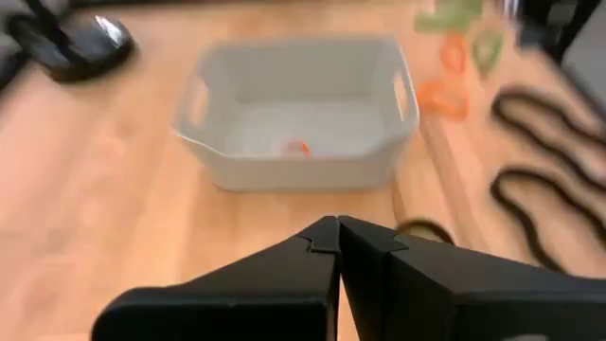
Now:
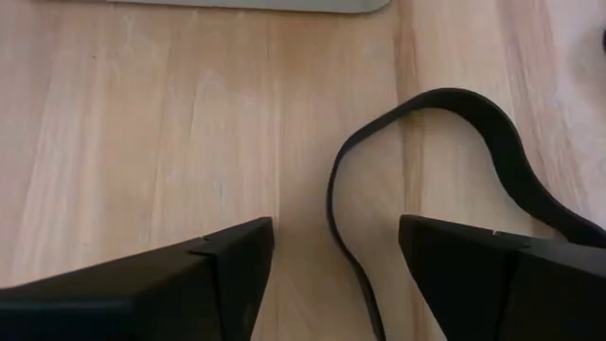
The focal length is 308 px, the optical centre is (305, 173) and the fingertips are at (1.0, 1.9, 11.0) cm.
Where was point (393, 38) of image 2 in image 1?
[391, 199]
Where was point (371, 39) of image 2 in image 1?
[380, 199]
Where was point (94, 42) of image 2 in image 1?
[256, 208]
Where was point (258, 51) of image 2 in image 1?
[329, 208]
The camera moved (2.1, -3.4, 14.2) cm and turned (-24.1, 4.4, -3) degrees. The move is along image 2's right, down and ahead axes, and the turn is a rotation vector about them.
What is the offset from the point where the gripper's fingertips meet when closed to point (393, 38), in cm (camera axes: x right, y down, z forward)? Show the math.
Same point in image 1: (391, 199)
Lens distortion: small, but the shift is too small to rely on once the turn is undone
Depth by eye ≈ 12.6 cm
Right of the camera = (x - centre x) * depth / focal length = (393 - 305) * 12.6 / 308 = 3.6 cm
Down from the camera = (y - centre y) * depth / focal length = (38 - 173) * 12.6 / 308 = -5.5 cm
Offset = (right, down, depth) - fingertips = (3.6, -5.5, 12.6) - (1.0, 1.9, 11.0) = (2.6, -7.4, 1.6) cm
If I closed now, would that point be between the fingertips? no
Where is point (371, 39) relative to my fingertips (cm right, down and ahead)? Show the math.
Same point in image 1: (380, 199)
Lens distortion: small
Corrected for the turn = (380, 199) rotated by (24.1, -4.4, 3) degrees = (360, 70)
Shift in y = 70 - 39 = 31 px
Pixels from centre = 70 - 173 = -103 px
Depth = (focal length * move down - pixels from centre * move ahead) / shift = (308 * (-3.4) - (-103) * 14.2) / 31 = (-1047.2 - (-1462.6)) / 31 = 415.4 / 31 = 13.4 cm
Right of the camera = (x - centre x) * depth / focal length = (371 - 305) * 13.4 / 308 = 2.9 cm
Down from the camera = (y - centre y) * depth / focal length = (39 - 173) * 13.4 / 308 = -5.8 cm
Offset = (right, down, depth) - fingertips = (2.9, -5.8, 13.4) - (1.0, 1.9, 11.0) = (1.9, -7.7, 2.4) cm
If I closed now, would that point be between the fingertips? no
